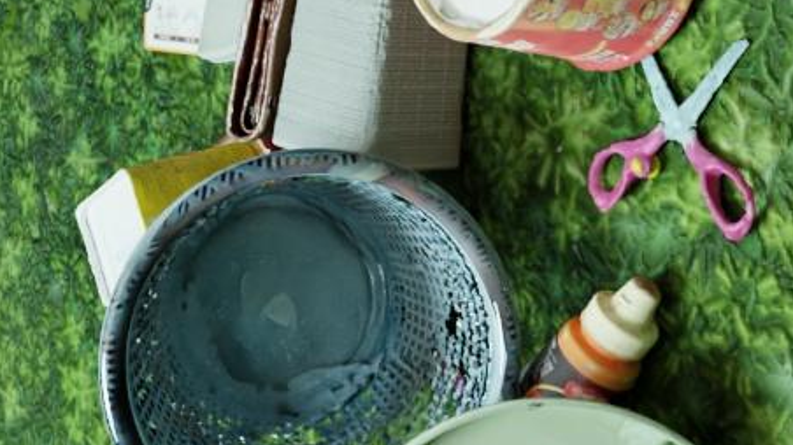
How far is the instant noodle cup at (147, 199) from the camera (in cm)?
110.4
